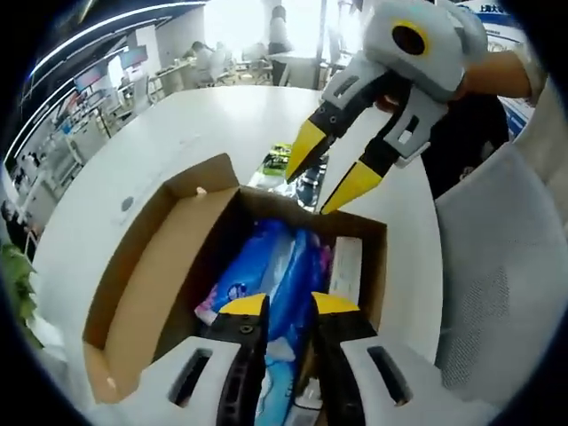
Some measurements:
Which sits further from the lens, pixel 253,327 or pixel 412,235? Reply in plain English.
My answer is pixel 412,235.
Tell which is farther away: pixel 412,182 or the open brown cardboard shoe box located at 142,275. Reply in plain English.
Pixel 412,182 is deeper.
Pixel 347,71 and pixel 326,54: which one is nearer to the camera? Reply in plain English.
Pixel 347,71 is the nearer one.
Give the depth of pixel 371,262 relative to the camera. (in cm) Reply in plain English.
Looks like 16.4 centimeters.
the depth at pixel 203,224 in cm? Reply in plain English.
Approximately 16.6 centimeters.
